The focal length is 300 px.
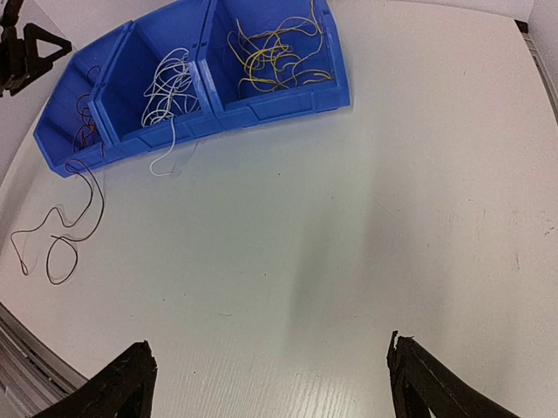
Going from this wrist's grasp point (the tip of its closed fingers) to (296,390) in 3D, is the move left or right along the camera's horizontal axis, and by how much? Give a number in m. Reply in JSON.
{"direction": "right", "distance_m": 0.022}

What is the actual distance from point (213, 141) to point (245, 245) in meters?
0.15

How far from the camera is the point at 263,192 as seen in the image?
1.093 feet

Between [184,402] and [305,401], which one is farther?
[184,402]

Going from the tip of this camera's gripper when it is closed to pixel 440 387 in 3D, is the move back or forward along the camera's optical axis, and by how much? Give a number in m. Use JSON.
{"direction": "back", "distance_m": 0.034}

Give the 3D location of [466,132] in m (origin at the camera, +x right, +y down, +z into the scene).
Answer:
(0.229, -0.091, 0.296)

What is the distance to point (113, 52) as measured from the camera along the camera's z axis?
36.3 cm

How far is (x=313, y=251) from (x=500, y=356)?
0.22 m

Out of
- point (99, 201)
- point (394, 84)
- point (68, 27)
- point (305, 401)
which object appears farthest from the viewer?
point (68, 27)

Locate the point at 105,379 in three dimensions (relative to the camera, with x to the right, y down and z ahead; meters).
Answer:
(-0.047, 0.047, 0.065)

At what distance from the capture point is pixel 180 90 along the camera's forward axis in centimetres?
41.9

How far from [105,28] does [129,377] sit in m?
0.87

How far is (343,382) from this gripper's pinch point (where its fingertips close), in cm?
18.8

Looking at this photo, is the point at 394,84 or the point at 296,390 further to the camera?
the point at 394,84

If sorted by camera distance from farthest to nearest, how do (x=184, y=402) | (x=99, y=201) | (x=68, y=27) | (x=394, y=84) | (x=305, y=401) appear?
(x=68, y=27) > (x=99, y=201) > (x=394, y=84) > (x=184, y=402) > (x=305, y=401)

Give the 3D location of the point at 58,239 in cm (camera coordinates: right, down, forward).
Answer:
(-34.8, 4.9, 40.0)

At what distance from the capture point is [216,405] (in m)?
0.25

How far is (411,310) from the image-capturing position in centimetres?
24.5

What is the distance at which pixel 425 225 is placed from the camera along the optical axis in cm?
27.2

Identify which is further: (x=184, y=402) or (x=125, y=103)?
(x=125, y=103)

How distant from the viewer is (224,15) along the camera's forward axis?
0.37 m

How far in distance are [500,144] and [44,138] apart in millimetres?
636

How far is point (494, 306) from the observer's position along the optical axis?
221 millimetres

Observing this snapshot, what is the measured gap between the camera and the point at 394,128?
322 mm

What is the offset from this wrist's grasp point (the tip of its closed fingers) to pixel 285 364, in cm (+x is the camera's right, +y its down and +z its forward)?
(1.2, 9.3, 16.2)

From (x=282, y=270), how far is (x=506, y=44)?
0.49 meters

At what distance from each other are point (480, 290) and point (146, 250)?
0.37 meters
